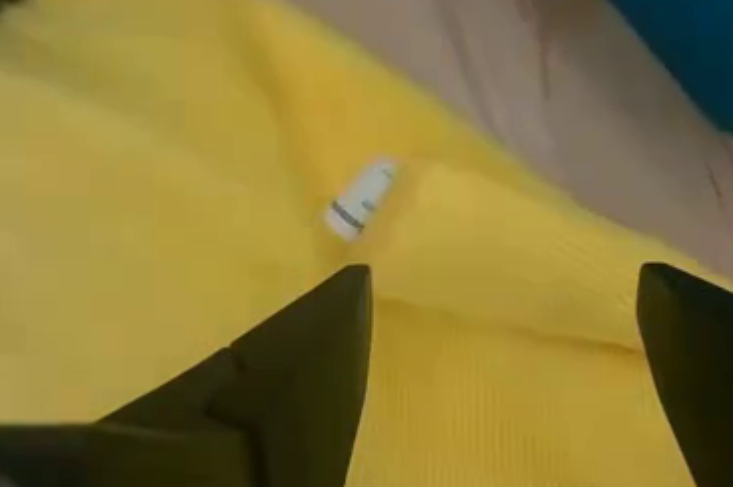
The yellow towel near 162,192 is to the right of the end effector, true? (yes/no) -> No.
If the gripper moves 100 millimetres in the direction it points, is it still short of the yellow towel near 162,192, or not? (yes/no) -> No.
